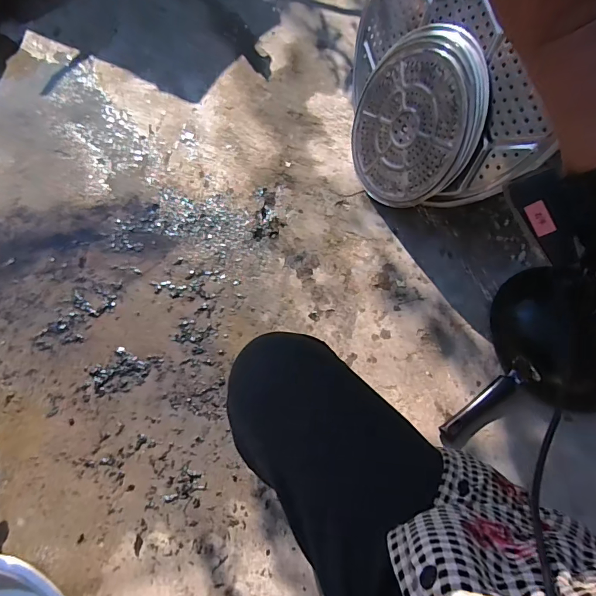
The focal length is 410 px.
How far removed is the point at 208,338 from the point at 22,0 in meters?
1.185

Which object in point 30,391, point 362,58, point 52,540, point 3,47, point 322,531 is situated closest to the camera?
point 322,531

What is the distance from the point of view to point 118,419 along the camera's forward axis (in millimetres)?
797

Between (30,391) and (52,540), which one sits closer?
(52,540)

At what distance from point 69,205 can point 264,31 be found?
75.7 centimetres

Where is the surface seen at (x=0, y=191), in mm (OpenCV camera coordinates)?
(-706, -252, 970)

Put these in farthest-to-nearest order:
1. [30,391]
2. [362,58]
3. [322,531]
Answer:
[362,58] → [30,391] → [322,531]

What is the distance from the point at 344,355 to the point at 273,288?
0.214 meters

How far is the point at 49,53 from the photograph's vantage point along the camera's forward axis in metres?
1.155

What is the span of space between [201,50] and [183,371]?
92.2 centimetres

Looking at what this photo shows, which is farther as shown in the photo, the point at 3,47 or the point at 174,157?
the point at 3,47

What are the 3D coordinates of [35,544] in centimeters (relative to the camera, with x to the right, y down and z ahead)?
(-45.9, 43.1, 71.5)

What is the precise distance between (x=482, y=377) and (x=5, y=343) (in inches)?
38.96

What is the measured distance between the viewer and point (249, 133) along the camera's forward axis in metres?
1.071

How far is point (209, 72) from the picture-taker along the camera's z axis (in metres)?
1.140

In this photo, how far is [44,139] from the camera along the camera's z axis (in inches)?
40.48

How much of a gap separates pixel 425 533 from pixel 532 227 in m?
0.218

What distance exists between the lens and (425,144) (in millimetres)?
859

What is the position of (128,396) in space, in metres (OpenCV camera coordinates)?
(-0.338, 0.197, 0.815)

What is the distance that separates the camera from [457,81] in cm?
78.7

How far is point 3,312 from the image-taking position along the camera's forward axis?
0.868m

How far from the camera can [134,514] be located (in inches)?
29.10
